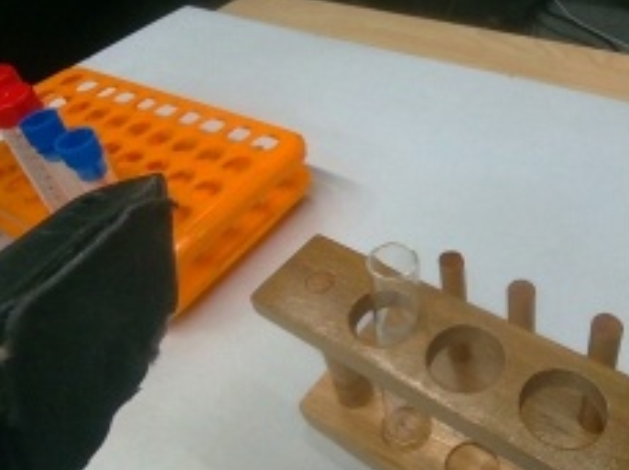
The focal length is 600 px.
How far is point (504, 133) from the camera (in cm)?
39.7
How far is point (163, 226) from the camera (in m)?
0.08
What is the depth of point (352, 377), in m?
0.23
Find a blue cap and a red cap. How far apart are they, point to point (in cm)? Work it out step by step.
Blue cap: pixel (78, 144), depth ≈ 24.7 cm
Red cap: pixel (12, 103), depth ≈ 25.4 cm
Offset in the image plane ≈ 3.7 cm
Depth offset = 25.4 - 24.7 = 0.7 cm
Straight-line distance = √(offset in the image plane² + depth offset²) = √(3.7² + 0.7²) = 3.8 cm
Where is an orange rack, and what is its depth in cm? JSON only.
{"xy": [226, 158], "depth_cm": 33.4}
